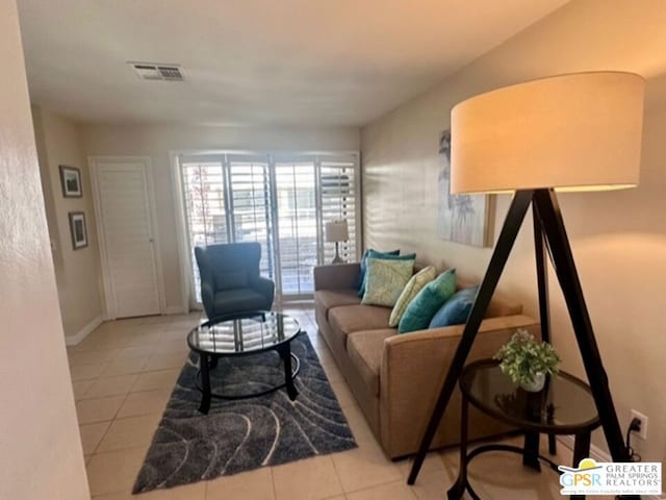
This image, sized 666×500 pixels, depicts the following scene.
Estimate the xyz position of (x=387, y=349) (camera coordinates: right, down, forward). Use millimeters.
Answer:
(274, 498, 1821)

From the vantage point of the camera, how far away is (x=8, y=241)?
81cm

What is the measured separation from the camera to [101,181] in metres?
4.21

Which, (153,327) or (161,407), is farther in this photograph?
(153,327)

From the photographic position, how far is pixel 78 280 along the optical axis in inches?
153

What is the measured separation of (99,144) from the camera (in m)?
4.16

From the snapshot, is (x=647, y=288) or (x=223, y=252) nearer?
(x=647, y=288)

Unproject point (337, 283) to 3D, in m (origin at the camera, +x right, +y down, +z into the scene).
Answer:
(0.05, 0.34, 3.71)

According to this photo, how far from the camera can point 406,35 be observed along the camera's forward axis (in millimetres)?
2084

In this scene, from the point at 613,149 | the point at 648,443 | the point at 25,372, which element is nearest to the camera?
the point at 25,372

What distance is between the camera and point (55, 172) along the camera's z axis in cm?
356

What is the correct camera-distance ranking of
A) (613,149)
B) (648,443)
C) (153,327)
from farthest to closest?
(153,327) → (648,443) → (613,149)

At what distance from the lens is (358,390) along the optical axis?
2.32 m

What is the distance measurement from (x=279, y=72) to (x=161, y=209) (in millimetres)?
2574

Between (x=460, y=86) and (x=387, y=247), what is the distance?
197 centimetres

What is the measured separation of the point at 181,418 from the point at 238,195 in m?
2.86

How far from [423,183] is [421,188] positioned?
0.04 metres

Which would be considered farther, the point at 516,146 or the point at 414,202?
the point at 414,202

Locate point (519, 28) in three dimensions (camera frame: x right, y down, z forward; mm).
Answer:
(1048, -1240, 2039)

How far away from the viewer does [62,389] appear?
1.02 m

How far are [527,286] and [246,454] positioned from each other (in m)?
1.89

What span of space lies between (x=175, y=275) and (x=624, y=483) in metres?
4.46

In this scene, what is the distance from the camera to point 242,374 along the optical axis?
2934 millimetres
